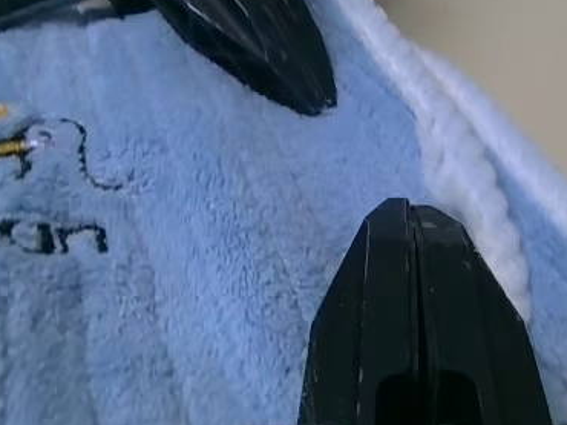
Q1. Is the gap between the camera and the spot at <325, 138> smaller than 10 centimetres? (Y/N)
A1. N

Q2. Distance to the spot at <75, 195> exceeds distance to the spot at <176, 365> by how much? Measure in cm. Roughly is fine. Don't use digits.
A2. three centimetres

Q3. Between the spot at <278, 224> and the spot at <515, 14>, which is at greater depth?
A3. the spot at <515, 14>

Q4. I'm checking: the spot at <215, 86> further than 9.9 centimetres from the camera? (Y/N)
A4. Y

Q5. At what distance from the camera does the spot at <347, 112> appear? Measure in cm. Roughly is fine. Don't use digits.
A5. fifteen centimetres

